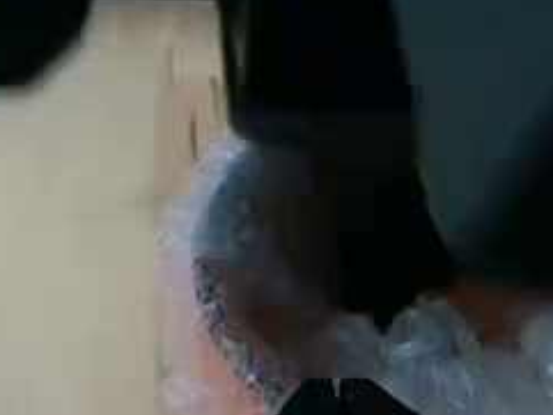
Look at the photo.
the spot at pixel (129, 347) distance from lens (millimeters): 236
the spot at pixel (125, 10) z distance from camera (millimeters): 361
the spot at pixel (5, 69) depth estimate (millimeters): 94
